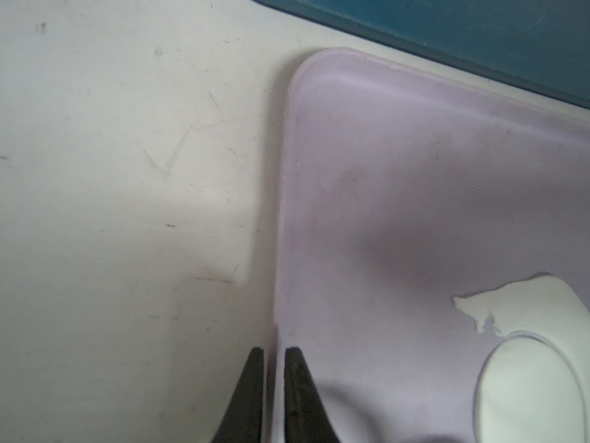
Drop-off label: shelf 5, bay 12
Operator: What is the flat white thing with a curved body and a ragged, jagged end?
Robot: I'm not sure what it is, but it looks like a smooth, flat white piece with a curved outline and a torn-looking tip.
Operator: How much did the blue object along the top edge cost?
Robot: I can't tell its price from a photo.
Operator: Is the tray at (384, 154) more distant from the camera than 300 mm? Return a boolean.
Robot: False
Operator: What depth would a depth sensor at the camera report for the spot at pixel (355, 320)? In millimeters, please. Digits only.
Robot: 120
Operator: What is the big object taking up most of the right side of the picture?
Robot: A pale purple tray
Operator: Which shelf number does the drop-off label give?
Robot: Shelf 5
